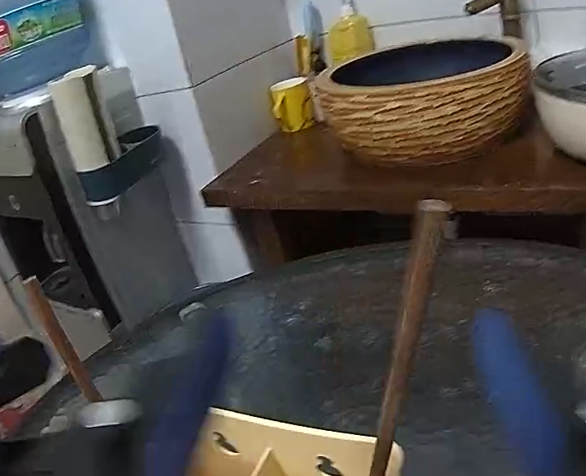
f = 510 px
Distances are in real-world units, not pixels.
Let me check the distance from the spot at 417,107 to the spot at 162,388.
677 mm
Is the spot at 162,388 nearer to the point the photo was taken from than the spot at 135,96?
yes
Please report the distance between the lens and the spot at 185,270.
1177 mm
